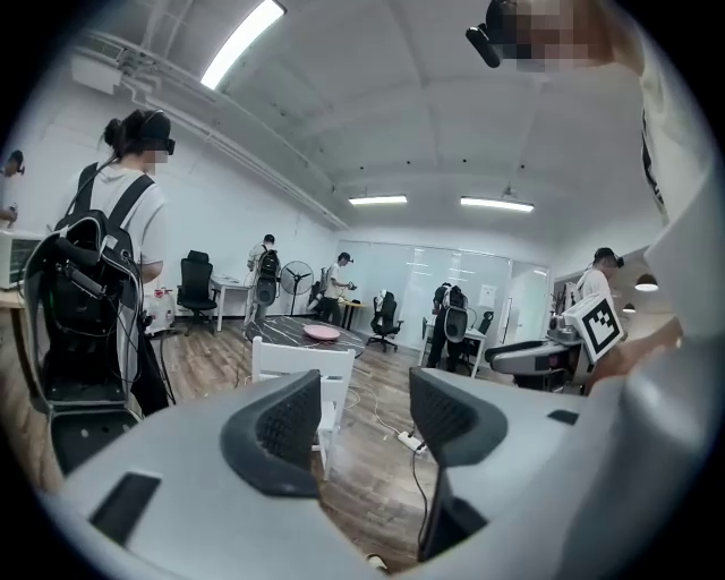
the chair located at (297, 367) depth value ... 54.5 centimeters
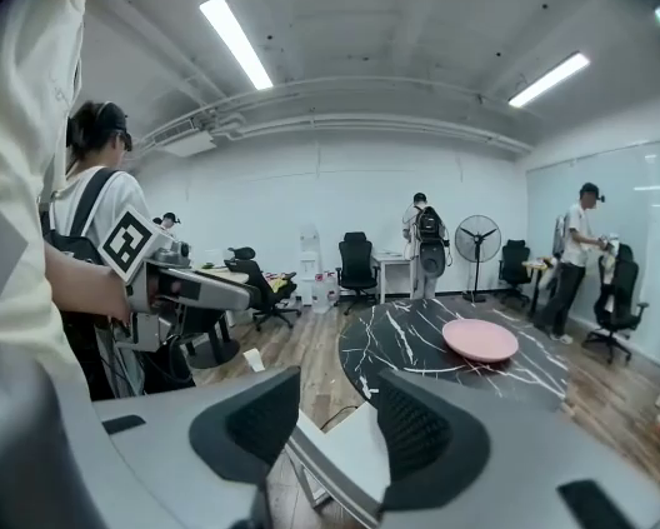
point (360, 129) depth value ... 252.7 centimeters
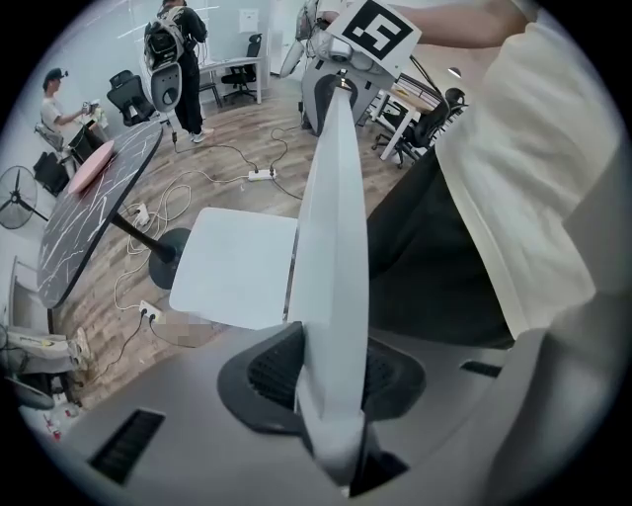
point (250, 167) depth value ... 112.8 centimeters
